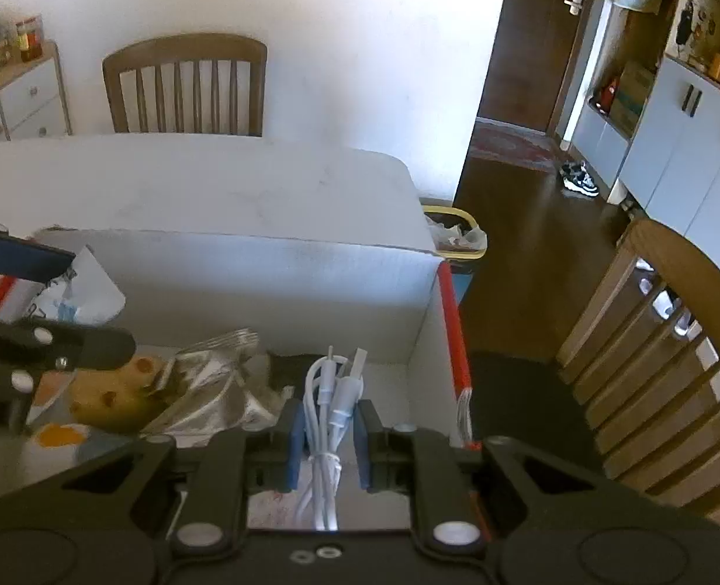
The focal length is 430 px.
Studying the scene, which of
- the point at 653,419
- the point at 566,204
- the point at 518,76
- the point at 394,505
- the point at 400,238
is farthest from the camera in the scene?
the point at 518,76

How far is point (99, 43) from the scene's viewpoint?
3.138ft

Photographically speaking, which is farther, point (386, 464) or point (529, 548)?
point (386, 464)

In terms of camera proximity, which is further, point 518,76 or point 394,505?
point 518,76

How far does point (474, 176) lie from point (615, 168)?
0.89 metres

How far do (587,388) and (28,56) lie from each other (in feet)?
5.40

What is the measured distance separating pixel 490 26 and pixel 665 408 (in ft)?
3.30

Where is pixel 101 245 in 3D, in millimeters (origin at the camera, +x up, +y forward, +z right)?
(31, 242, -163)

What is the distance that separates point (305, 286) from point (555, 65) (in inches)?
116.35

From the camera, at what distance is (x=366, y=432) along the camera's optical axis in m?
0.11

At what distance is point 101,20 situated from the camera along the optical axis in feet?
2.98

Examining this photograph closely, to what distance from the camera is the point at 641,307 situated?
1.951 ft

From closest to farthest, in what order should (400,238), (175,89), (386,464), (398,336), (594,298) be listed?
(386,464) < (398,336) < (400,238) < (594,298) < (175,89)

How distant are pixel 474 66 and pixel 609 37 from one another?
1.86 metres

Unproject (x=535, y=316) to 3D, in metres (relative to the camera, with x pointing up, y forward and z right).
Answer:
(-0.083, 1.513, 0.644)

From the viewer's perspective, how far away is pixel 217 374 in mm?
234

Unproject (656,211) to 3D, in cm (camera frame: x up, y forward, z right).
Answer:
(41.1, 178.6, 148.3)

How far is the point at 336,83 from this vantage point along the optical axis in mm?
1119

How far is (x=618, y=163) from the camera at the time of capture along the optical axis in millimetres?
2092

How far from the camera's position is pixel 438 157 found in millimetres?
1284

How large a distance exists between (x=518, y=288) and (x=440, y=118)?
74.0cm

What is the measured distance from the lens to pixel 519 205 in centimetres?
204.8

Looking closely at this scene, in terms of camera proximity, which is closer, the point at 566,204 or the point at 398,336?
the point at 398,336
